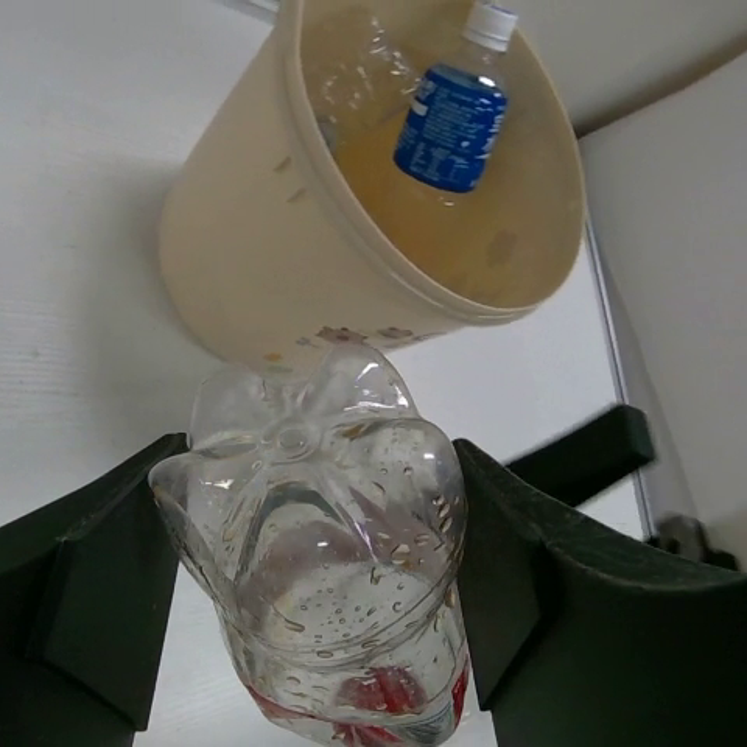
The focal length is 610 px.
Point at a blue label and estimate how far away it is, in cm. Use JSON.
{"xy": [452, 128], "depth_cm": 41.3}
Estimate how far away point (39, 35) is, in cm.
46.8
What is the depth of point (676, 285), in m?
0.863
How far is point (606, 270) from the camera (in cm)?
92.6
